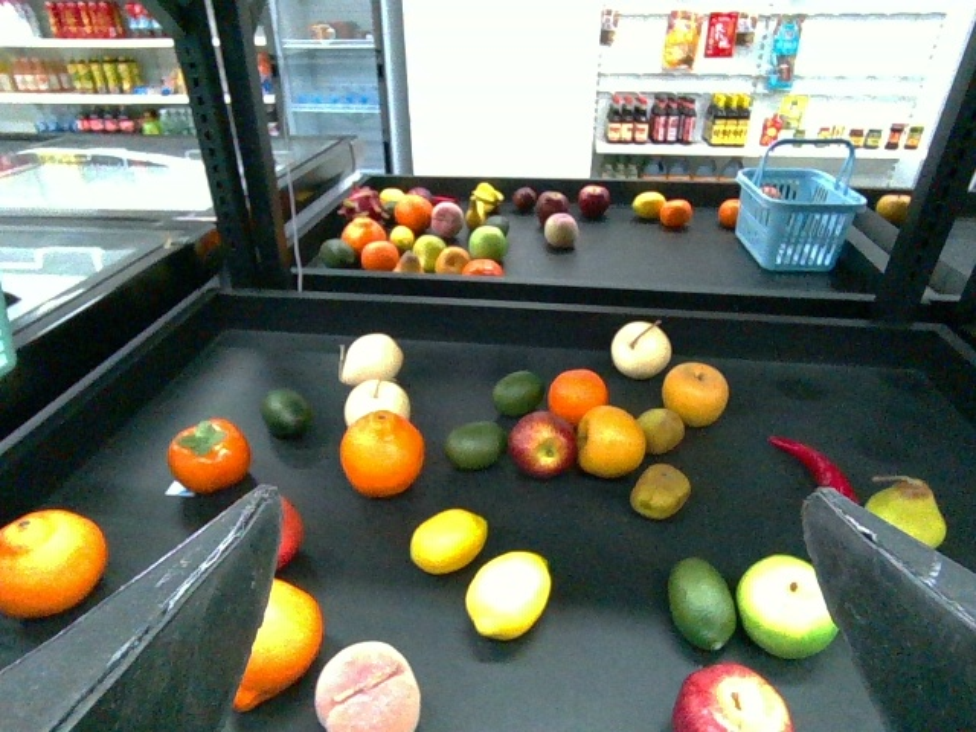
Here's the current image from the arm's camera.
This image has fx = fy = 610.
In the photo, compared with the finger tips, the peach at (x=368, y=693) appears lower.
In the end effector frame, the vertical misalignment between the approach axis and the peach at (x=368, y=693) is 354 mm down.
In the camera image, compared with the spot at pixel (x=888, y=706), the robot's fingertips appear higher.
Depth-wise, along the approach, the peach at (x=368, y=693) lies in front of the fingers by 189 mm.
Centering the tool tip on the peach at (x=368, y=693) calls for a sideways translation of 96 mm left.
